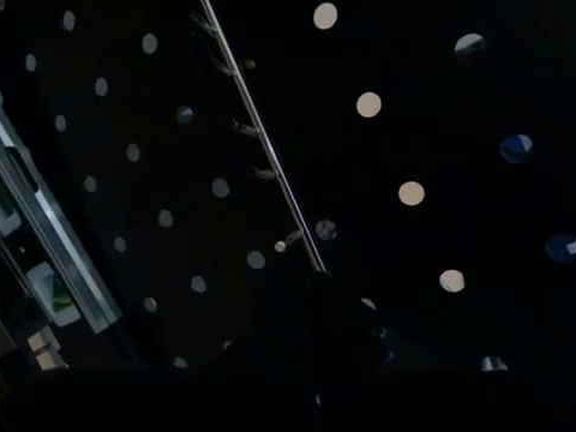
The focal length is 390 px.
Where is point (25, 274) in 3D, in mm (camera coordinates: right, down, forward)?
(-130, 29, 186)

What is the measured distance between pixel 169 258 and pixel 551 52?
0.510 feet

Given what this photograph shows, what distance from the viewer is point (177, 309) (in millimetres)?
180

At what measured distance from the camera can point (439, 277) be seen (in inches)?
5.26

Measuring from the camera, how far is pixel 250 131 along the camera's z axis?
0.149 m

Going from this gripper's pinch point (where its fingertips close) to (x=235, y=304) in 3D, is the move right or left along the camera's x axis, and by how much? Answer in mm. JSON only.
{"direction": "left", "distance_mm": 27}

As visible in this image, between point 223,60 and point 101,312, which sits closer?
point 223,60

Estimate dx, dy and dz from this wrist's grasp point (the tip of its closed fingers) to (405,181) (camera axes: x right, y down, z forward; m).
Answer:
(0.034, -0.031, 0.023)

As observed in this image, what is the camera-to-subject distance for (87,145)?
17.9 centimetres

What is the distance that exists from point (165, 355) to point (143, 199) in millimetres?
77

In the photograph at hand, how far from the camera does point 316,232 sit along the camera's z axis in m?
0.148

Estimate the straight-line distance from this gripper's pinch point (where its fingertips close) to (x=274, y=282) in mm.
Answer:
51

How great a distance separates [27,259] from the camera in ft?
0.603

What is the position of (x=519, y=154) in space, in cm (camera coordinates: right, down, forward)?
(6.8, -1.8, 11.8)

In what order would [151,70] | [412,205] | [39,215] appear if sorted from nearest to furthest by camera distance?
[412,205]
[151,70]
[39,215]

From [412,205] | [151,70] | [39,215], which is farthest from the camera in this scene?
[39,215]

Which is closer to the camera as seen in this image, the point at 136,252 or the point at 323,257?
the point at 323,257

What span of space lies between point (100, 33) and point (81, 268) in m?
0.108

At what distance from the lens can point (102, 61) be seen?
0.167 m

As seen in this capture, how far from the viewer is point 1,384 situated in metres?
0.217

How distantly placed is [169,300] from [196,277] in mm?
20

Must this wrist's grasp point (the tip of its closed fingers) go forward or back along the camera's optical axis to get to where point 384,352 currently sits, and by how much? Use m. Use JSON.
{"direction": "back", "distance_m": 0.046}

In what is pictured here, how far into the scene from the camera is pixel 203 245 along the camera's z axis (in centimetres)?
16.7

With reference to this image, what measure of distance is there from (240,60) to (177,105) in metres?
0.033

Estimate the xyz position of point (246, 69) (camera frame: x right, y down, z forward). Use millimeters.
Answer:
(-15, -54, 144)

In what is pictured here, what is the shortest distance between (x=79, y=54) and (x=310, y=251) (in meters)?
0.135
